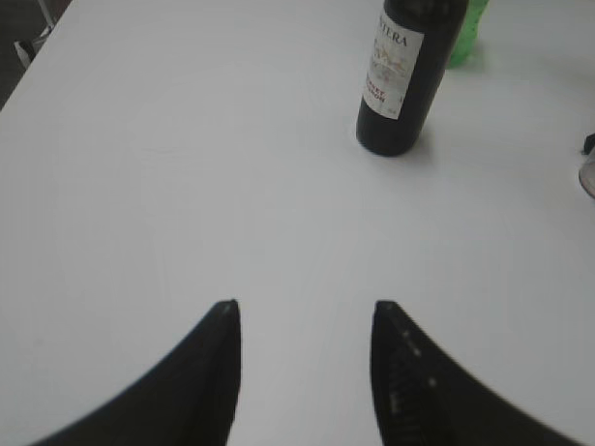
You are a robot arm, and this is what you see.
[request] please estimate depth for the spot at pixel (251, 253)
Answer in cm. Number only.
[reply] 37.1
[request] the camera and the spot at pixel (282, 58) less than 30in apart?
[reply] Yes.
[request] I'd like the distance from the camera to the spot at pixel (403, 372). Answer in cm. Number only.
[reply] 8.9
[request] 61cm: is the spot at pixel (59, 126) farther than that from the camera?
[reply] No.
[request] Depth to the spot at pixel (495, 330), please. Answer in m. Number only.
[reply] 0.345
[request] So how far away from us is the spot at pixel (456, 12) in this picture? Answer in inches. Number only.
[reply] 12.9
